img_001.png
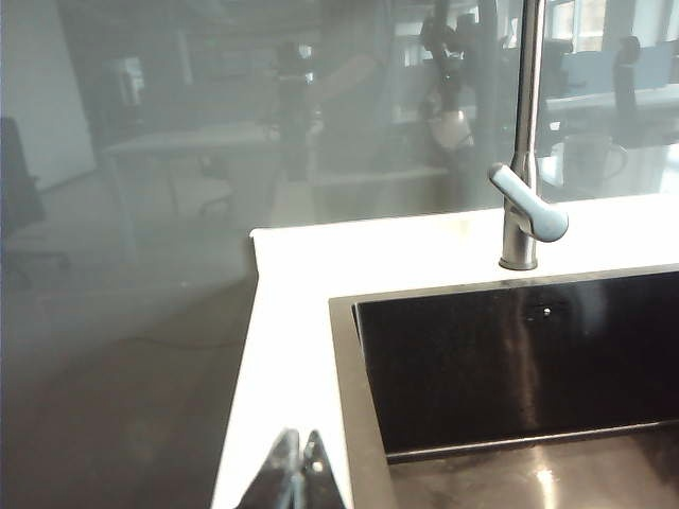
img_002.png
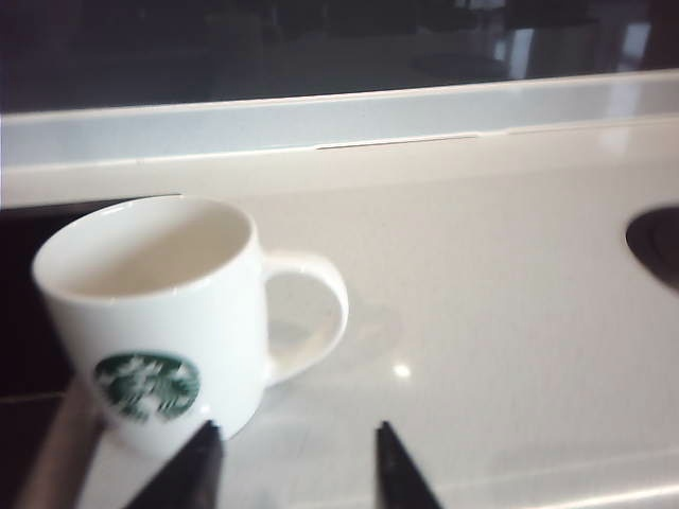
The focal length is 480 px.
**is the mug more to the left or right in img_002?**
left

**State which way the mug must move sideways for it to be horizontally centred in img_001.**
left

